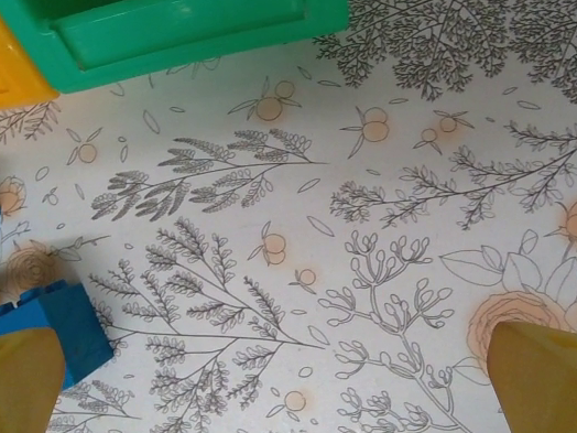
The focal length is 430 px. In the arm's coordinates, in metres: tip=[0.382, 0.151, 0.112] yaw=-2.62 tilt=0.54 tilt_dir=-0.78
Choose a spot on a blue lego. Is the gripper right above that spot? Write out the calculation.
Blue lego: at (61, 305)
Where the gripper would land: (309, 280)
Gap right in the picture: about -0.105 m
Gap up in the picture: about -0.009 m
Picture right, in the arm's axes = (cos(yaw), sin(yaw)) = (cos(-2.62), sin(-2.62)) = (-0.867, -0.498)
Picture up, in the arm's axes = (-sin(yaw), cos(yaw)) = (0.498, -0.867)
Move = gap right * picture right + gap up * picture up = -0.105 * (-0.867, -0.498) + (-0.009) * (0.498, -0.867) = (0.087, 0.060) m
Goal = tip + move = (0.382, 0.151) + (0.087, 0.060) = (0.469, 0.211) m
Length of the move = sqrt(0.087^2 + 0.060^2) = 0.106 m
Lined up (within 0.02 m)? 0.106 >= 0.02, so no
